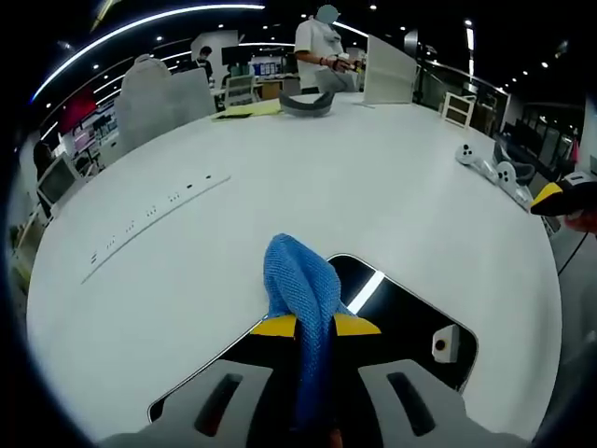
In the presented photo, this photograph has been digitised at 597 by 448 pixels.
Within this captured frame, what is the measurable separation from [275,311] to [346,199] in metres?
0.157

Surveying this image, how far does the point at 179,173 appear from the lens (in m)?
0.291

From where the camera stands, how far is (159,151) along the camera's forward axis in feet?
1.322

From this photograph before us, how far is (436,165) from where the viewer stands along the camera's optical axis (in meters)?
0.320

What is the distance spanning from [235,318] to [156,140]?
0.744 metres

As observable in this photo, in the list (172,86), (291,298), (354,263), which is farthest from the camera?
(172,86)

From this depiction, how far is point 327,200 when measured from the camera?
0.745ft

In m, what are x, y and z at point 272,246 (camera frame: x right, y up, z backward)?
(-0.026, -0.013, -0.140)

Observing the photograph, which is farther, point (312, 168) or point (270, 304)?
point (312, 168)

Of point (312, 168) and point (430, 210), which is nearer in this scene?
point (430, 210)

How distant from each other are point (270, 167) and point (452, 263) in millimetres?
272

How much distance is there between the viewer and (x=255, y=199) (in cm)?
22.9

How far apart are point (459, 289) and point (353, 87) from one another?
153.2 cm

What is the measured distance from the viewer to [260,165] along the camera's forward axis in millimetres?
291

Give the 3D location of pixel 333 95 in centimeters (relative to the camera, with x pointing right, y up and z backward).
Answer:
(7.4, 40.6, -50.2)

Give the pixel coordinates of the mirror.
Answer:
(401, 313)

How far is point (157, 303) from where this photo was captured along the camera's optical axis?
128 mm

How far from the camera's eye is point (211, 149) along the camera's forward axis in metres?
0.357

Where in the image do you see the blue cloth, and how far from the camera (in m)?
(300, 280), 0.118 m
